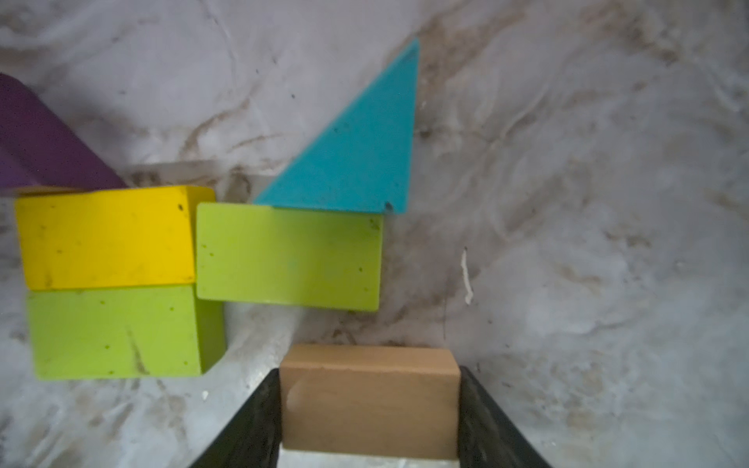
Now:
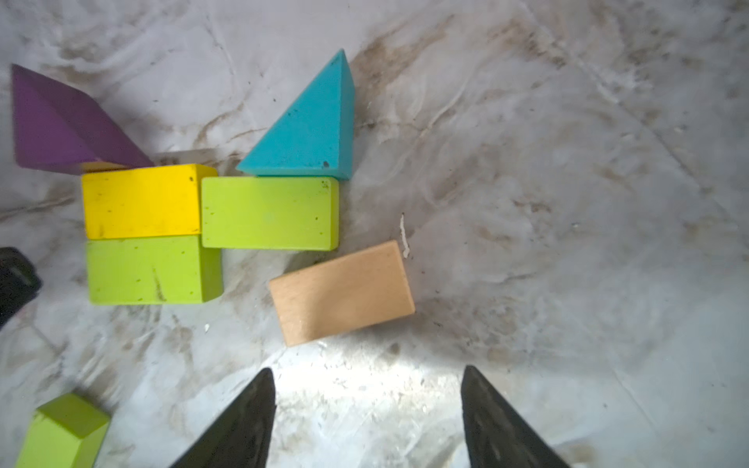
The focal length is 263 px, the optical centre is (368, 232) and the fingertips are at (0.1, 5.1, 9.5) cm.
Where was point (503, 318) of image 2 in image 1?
[587, 376]
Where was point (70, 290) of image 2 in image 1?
[9, 350]
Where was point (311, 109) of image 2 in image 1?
[369, 124]
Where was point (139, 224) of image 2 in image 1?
[105, 269]
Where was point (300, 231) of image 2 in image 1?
[337, 286]
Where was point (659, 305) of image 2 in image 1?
out of view
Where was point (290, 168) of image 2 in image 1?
[335, 208]
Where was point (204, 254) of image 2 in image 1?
[201, 309]
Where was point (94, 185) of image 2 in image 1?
[34, 215]
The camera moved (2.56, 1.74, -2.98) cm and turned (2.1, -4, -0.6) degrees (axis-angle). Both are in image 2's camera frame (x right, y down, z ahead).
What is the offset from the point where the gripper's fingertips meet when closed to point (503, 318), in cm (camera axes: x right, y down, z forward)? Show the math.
Match in image 1: (587, 376)
Lens distortion: small
Without the rotation = (587, 376) rotated by (-2.1, 4, 0.6) degrees = (624, 401)
Shift in x = 624 - 503 = 121 px
Pixels from centre = 624 - 368 = 256 px
Depth = (focal length · move right - pixels from centre · move ahead) / shift = (263 · 2.56 - 256 · (-2.98)) / 121 = (673.28 - (-762.88)) / 121 = 1436.16 / 121 = 11.9 cm
Right of the camera ≈ 6.1 cm
Down from the camera ≈ 3.6 cm
From the fingertips = (right, down, depth) - fingertips = (6.1, 3.6, 11.9) - (0.1, 5.1, 9.5) = (6.0, -1.5, 2.4) cm
Would closing now pinch that exact spot? no
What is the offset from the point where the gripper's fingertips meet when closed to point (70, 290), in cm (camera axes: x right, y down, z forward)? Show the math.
Match in image 1: (9, 350)
Lens distortion: small
Without the rotation = (9, 350) rotated by (-2.1, 4, 0.6) degrees = (51, 348)
Shift in y = 348 - 290 = 58 px
Pixels from centre = 348 - 232 = 116 px
Depth = (focal length · move down - pixels from centre · move ahead) / shift = (263 · 1.74 - 116 · (-2.98)) / 58 = (457.62 - (-345.68)) / 58 = 803.3 / 58 = 13.8 cm
Right of the camera ≈ -15.7 cm
Down from the camera ≈ 2.9 cm
From the fingertips = (right, down, depth) - fingertips = (-15.7, 2.9, 13.8) - (0.1, 5.1, 9.5) = (-15.8, -2.2, 4.3) cm
Would closing now pinch that exact spot? no
